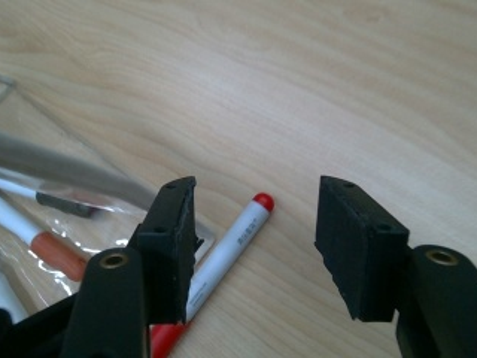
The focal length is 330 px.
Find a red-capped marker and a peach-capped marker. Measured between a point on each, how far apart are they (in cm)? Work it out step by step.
Red-capped marker: at (230, 246), depth: about 19.8 cm
Peach-capped marker: at (52, 251), depth: about 21.7 cm
Gap in the image plane: about 11.9 cm
Depth gap = 21.7 - 19.8 = 1.9 cm
Total distance = sqrt(gap in the image plane^2 + depth gap^2) = sqrt(11.9^2 + 1.9^2) = 12.1 cm
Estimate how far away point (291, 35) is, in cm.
26.2
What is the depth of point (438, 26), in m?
0.242
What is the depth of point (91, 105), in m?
0.272
